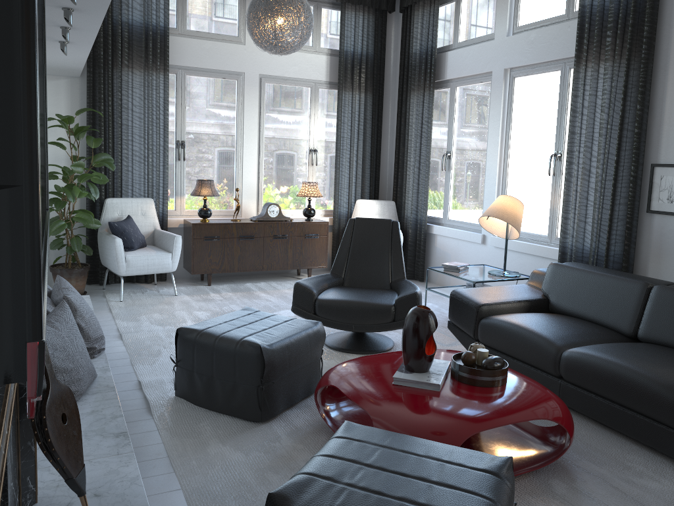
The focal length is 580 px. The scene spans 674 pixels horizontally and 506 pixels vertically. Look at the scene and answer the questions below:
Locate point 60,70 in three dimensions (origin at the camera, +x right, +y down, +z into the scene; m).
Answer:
(-2.31, -1.32, 4.87)

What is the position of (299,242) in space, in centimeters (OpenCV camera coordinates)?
(-37, 13, 588)

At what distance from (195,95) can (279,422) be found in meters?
3.93

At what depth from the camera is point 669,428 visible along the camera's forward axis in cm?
244

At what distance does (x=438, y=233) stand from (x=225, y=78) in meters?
2.66

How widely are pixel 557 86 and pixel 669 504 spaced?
336 centimetres

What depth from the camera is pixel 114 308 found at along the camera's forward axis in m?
4.60

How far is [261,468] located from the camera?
231 centimetres

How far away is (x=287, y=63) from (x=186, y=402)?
13.6ft

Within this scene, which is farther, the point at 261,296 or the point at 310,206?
the point at 310,206

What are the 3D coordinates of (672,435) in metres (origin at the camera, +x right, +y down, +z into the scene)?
(1.39, 0.85, 2.42)

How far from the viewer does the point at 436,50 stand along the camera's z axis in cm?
585

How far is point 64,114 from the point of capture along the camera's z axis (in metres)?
5.25

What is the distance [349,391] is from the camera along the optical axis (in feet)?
7.95

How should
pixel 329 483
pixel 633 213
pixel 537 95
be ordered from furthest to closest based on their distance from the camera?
pixel 537 95
pixel 633 213
pixel 329 483

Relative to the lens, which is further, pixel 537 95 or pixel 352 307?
pixel 537 95

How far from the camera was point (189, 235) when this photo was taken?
547 cm

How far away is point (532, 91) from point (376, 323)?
2579mm

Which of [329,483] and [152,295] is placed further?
[152,295]

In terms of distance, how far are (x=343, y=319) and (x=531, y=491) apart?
1666 millimetres

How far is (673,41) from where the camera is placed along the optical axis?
3728mm

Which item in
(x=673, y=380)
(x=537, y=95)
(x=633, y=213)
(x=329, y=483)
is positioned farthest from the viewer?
(x=537, y=95)

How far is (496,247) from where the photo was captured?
524 cm
